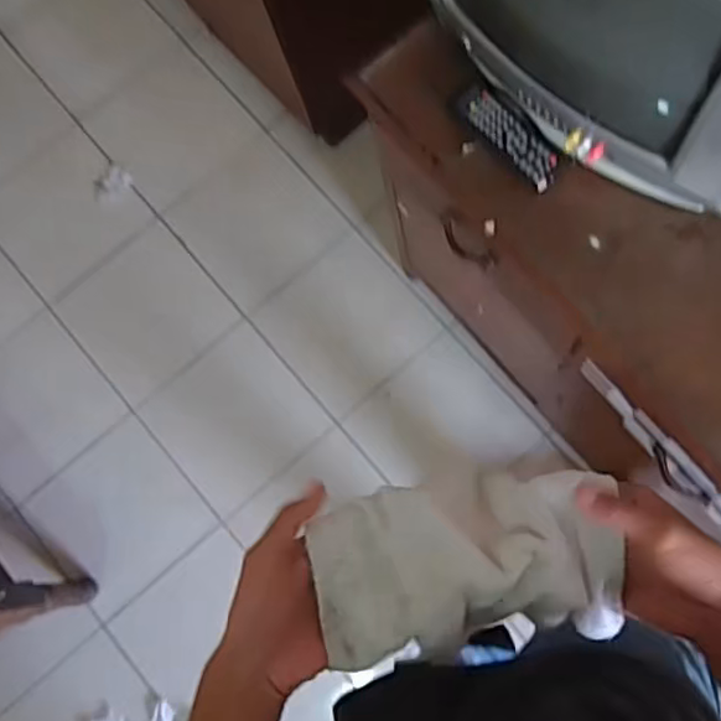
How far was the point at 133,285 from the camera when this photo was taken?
164.3cm

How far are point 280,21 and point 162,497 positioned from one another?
924 mm

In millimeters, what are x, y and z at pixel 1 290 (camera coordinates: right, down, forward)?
(-752, -145, 1674)

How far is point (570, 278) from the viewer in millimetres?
855

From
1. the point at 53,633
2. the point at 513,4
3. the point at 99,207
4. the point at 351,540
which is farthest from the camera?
the point at 99,207

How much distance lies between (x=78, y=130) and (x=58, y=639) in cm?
108.4

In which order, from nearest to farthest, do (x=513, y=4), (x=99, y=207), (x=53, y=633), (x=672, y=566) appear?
1. (x=672, y=566)
2. (x=513, y=4)
3. (x=53, y=633)
4. (x=99, y=207)

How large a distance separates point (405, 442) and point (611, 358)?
0.72 metres

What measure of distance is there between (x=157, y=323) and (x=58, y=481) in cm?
38.0

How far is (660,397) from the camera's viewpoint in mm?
807

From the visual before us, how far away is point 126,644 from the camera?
1511mm

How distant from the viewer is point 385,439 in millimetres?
1509

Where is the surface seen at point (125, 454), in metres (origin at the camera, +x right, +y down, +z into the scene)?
(-0.474, 0.194, 1.574)

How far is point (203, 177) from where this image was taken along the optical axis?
66.14 inches

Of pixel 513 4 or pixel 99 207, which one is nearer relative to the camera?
pixel 513 4

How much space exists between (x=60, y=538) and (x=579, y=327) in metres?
1.19

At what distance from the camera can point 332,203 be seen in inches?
63.20

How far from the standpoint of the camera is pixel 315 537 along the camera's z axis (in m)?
0.49

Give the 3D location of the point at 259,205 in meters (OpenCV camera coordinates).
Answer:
(-0.207, -0.329, 1.628)

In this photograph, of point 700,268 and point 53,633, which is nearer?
point 700,268

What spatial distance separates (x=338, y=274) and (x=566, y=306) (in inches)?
30.25

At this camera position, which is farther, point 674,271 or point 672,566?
point 674,271

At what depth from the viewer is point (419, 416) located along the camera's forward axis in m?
1.52
